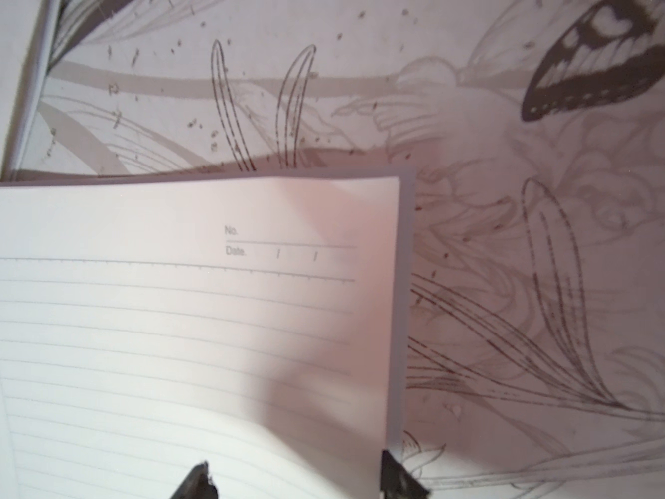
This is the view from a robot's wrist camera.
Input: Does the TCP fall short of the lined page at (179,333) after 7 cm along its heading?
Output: no
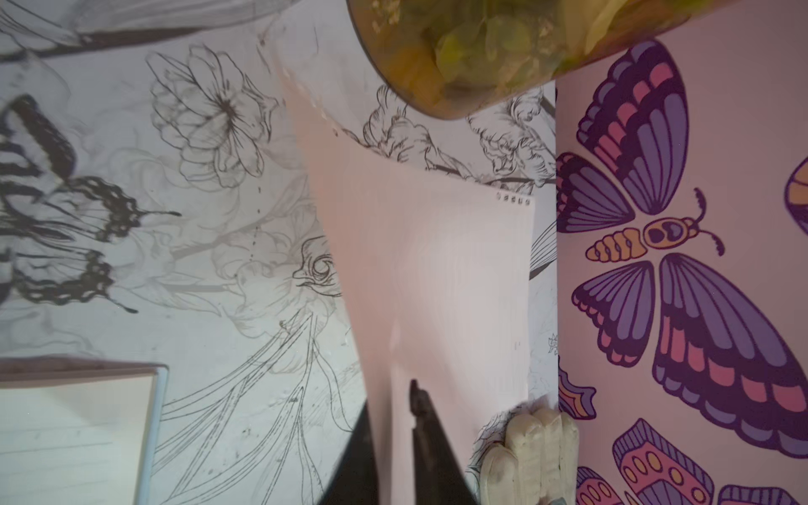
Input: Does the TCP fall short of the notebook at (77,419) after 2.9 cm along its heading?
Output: no
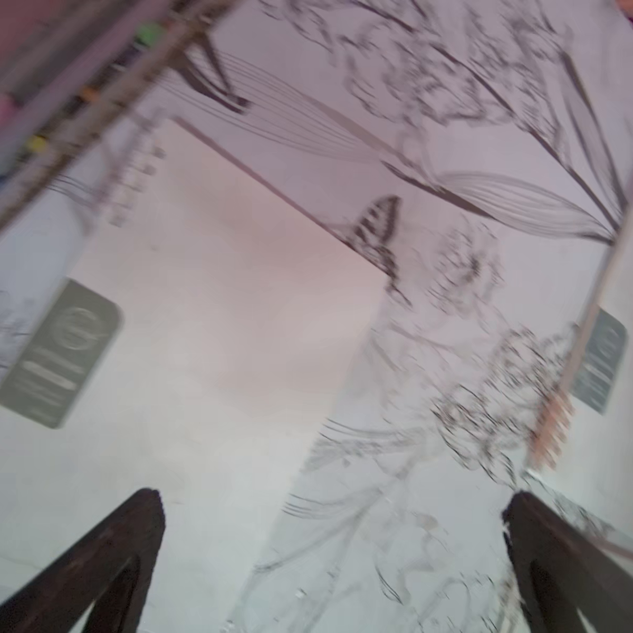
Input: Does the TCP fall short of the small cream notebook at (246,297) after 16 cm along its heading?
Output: no
